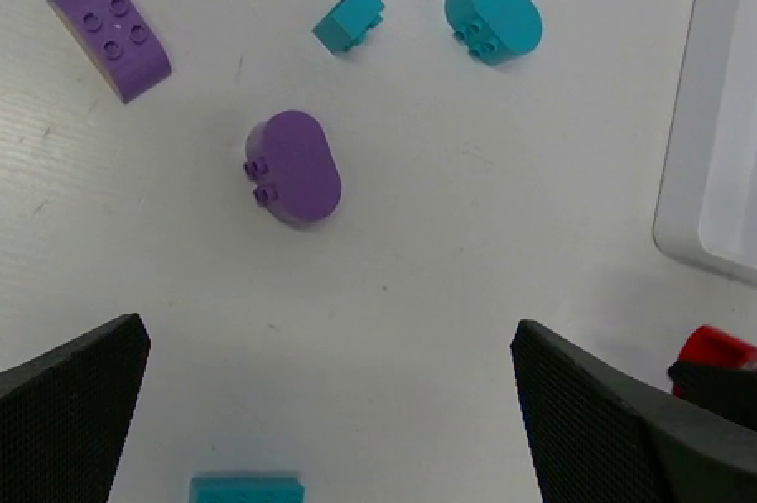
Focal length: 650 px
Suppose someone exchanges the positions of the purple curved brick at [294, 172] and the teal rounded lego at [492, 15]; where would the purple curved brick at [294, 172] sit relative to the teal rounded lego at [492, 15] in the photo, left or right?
right
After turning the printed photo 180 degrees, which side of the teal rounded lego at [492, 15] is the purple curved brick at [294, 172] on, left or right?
right
